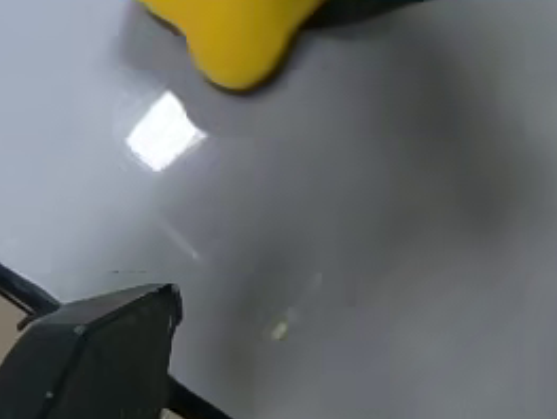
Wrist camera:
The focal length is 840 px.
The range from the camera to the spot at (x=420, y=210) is 16.7 cm.
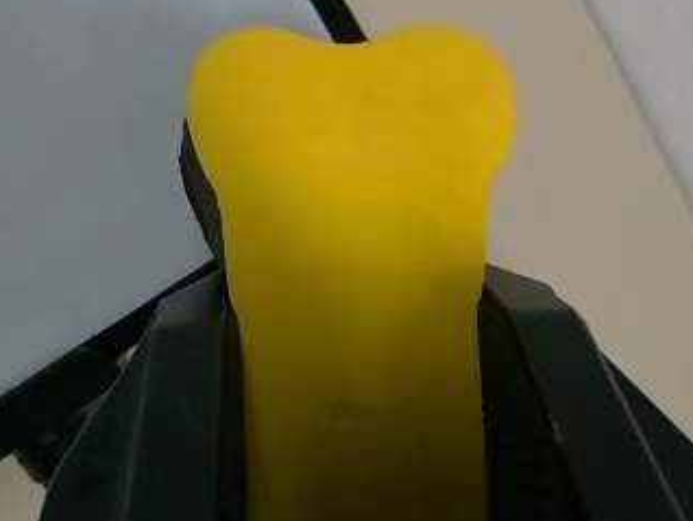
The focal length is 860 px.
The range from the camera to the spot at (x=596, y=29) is 39.6 cm.
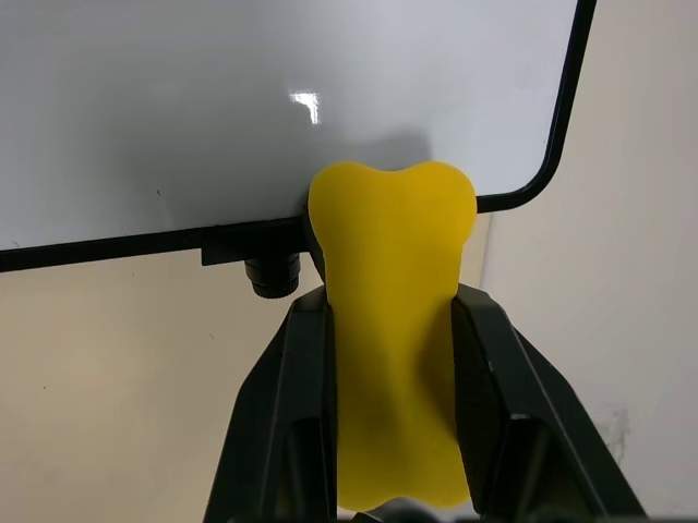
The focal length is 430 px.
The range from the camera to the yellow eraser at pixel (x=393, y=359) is 8.4 cm.
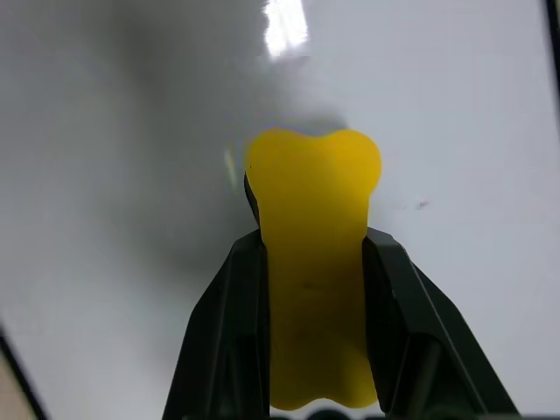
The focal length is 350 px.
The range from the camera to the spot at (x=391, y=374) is 6.8 cm.
